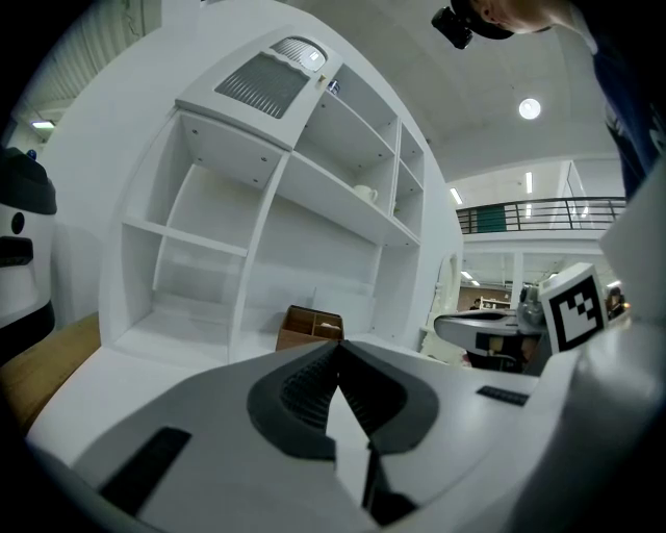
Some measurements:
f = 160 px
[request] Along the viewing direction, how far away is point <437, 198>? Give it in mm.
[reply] 1430
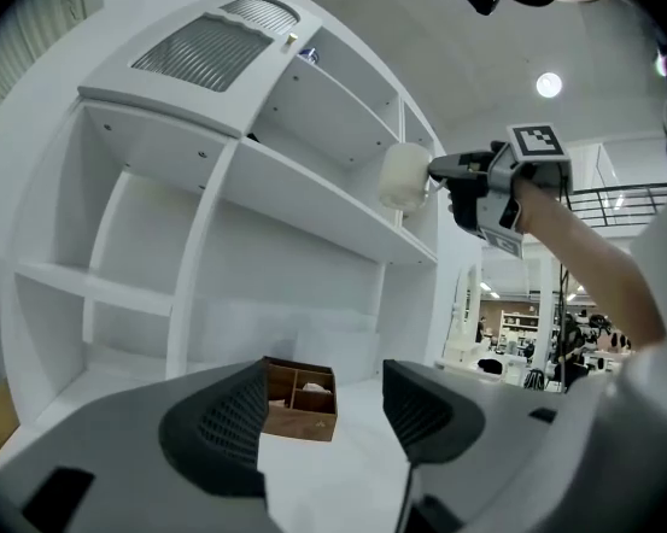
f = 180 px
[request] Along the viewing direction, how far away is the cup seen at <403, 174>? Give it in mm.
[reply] 258
